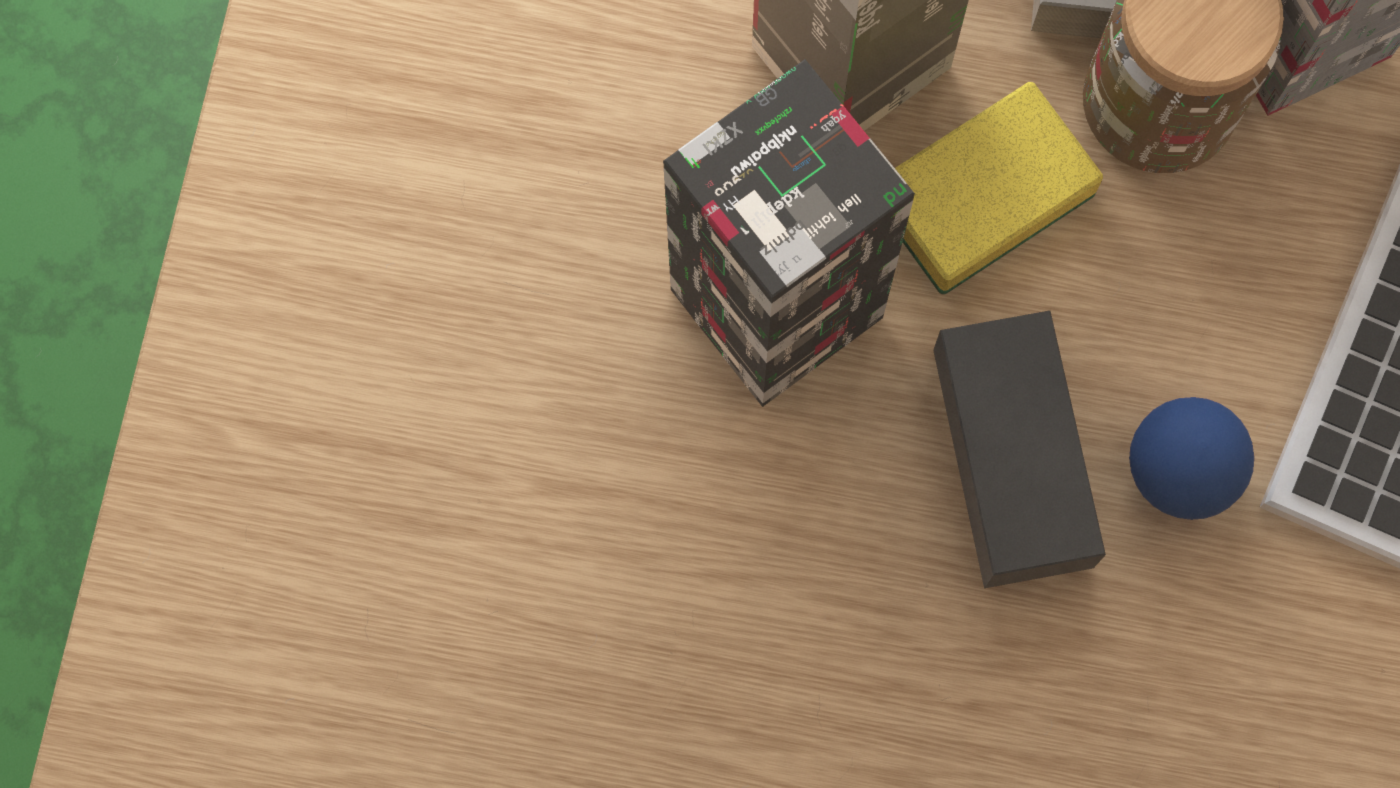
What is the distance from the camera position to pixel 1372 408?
114.0cm

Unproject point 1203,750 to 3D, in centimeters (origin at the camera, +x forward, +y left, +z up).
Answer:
(111.9, -23.2, -16.4)

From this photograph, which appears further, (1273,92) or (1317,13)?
(1273,92)

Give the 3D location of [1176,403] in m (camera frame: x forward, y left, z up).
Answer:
(1.114, -0.219, -0.004)

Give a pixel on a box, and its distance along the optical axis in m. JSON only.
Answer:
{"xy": [784, 231], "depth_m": 0.980}

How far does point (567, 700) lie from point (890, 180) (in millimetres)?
302

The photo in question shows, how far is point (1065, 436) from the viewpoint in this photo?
1.116m

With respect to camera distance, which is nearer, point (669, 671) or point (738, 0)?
point (669, 671)

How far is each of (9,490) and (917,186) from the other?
0.920 metres

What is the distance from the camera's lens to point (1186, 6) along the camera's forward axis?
3.551ft

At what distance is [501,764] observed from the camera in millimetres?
1119

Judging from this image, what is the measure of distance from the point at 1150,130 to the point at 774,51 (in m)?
0.183

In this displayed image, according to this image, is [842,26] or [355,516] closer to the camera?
[842,26]

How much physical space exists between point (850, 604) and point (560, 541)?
139 mm

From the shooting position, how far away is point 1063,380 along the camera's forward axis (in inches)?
44.17

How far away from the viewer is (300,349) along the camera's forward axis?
1.167 metres

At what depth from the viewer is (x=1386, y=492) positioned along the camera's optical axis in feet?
3.719

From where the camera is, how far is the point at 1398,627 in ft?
3.715
